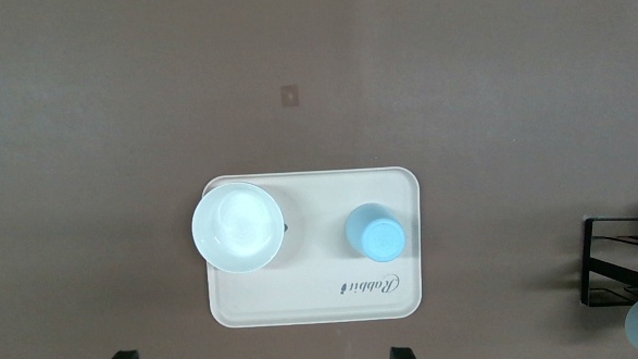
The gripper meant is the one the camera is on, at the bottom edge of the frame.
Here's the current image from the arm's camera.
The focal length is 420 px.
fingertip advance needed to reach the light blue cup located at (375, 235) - 33.5 cm
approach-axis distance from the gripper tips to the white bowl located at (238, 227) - 41.7 cm
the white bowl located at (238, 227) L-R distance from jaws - 6.6 cm left
